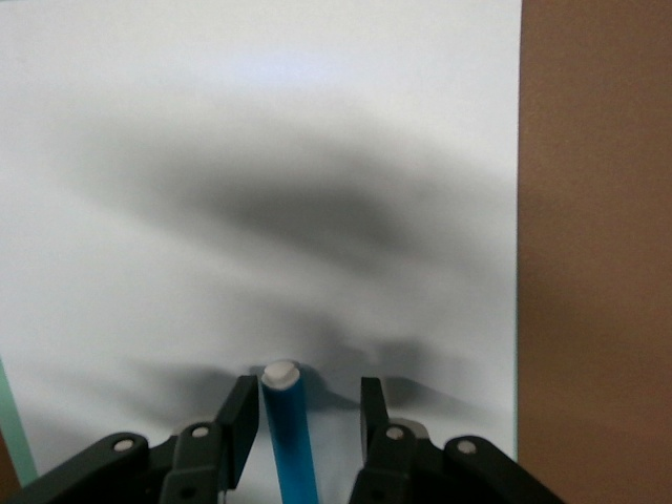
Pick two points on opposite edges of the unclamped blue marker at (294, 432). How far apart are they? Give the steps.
Actual size ≈ 1.6 cm
Edge pixels: (270, 436), (309, 431)
Size in the image = sqrt((309 - 270)^2 + (436 - 431)^2) = 39 px
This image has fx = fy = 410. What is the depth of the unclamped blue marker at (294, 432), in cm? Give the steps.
Distance = focal length * actual size / size in the image = 410 * 1.6 / 39 = 16.8 cm
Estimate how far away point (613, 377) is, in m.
0.17
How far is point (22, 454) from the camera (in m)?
0.18
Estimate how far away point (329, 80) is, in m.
0.14
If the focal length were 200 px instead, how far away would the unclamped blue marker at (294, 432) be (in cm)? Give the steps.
Distance = focal length * actual size / size in the image = 200 * 1.6 / 39 = 8.2 cm
